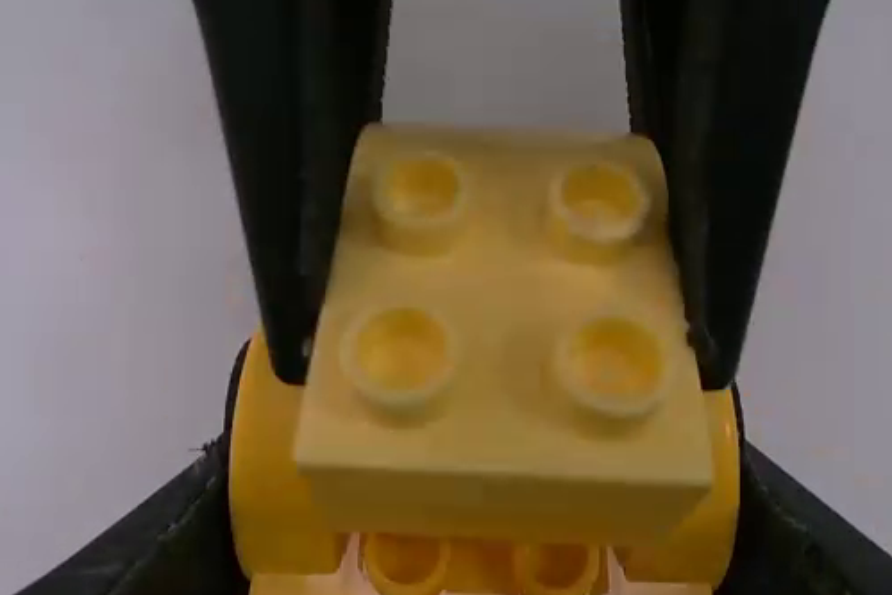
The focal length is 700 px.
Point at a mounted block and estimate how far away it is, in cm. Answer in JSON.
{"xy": [503, 388], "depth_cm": 5.8}
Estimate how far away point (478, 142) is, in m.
0.075
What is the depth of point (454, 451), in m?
0.056
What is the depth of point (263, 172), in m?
0.060
